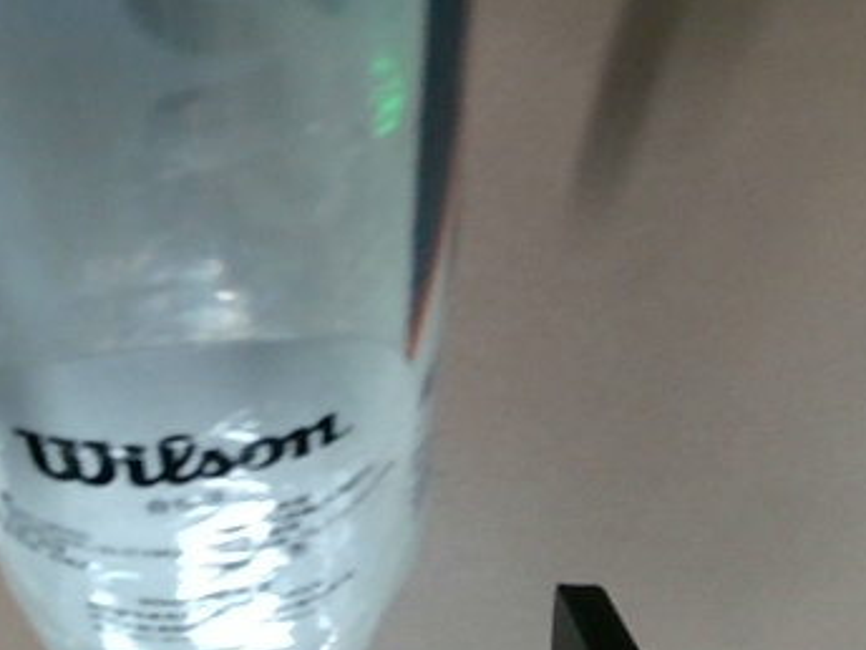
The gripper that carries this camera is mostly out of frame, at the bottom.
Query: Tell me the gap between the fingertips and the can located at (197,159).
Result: Around 11.1 centimeters
